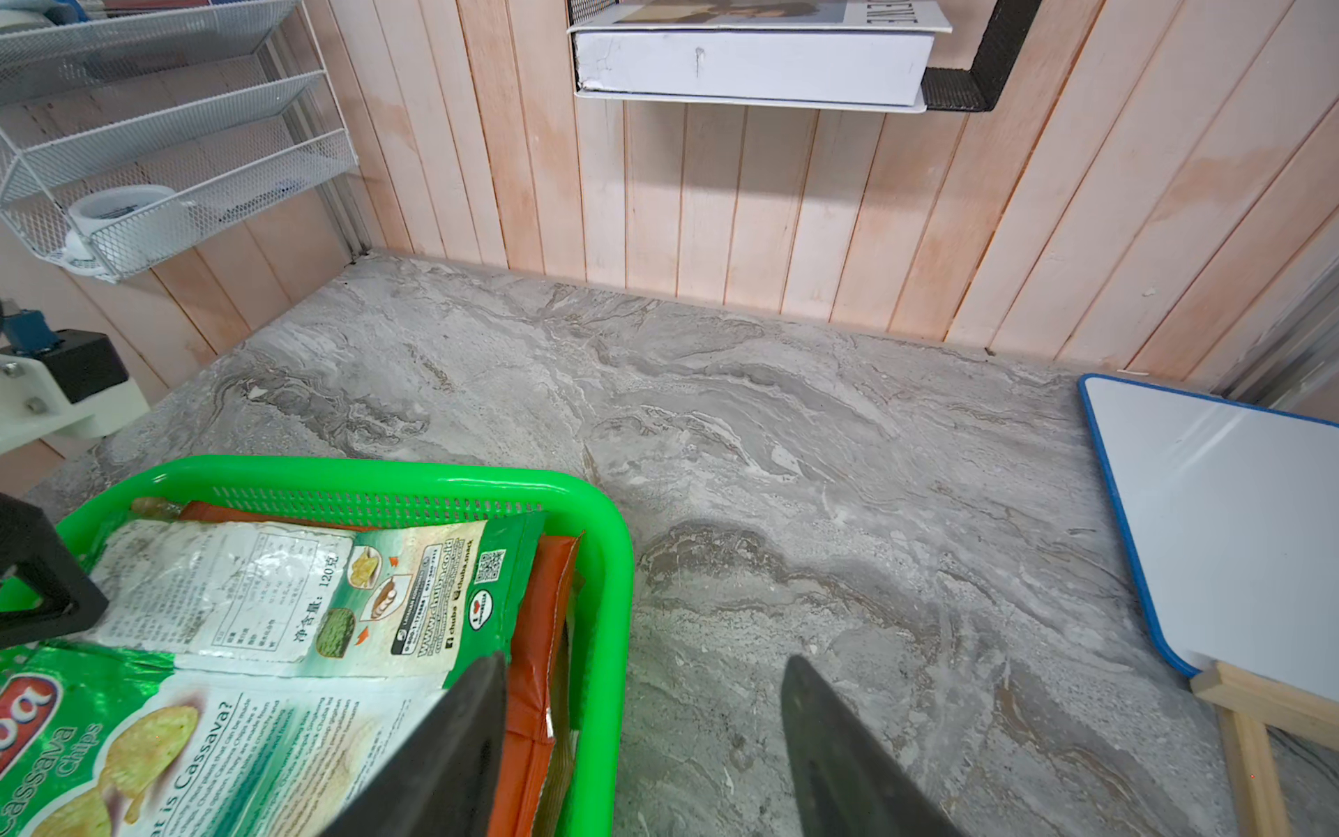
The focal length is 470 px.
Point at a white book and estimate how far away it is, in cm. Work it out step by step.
Position in the image: (820, 54)
Edges: (575, 55), (928, 55)
Apparent span = 928 − 575 = 353 px
Actual span ≈ 25.8 cm
Depth = focal length × actual span ÷ apparent span = 470 × 25.8 ÷ 353 = 34.4 cm
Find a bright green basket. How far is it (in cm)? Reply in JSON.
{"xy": [360, 492], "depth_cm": 33.3}
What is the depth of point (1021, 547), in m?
0.382
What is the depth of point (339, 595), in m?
0.305
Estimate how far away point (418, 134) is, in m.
0.664
